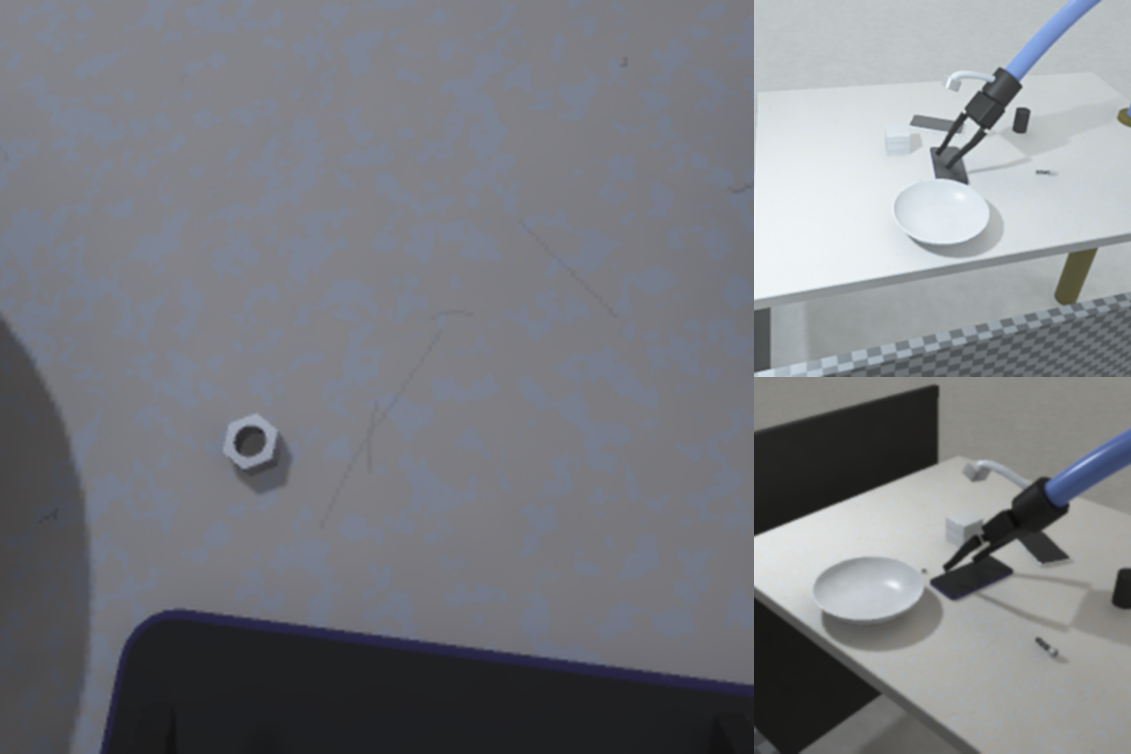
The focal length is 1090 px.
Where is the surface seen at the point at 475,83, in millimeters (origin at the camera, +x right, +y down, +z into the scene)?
(20, -61, 229)

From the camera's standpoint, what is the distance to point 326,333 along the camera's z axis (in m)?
0.21

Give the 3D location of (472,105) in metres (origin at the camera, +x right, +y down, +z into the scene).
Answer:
(0.019, -0.056, 0.227)

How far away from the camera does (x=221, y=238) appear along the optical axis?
226 millimetres

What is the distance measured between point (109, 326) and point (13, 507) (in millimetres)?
41

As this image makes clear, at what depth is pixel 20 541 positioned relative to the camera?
0.684 ft

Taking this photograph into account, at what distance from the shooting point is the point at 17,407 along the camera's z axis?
0.22 m

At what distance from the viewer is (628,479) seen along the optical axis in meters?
0.20

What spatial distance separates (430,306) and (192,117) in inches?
2.81

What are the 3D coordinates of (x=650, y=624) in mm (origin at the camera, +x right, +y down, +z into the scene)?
(45, 41, 185)

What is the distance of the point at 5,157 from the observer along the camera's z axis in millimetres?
243

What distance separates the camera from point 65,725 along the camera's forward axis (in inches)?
7.65

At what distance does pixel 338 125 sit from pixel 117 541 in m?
0.10

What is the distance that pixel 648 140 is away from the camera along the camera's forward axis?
218 millimetres

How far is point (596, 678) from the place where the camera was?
0.18 m
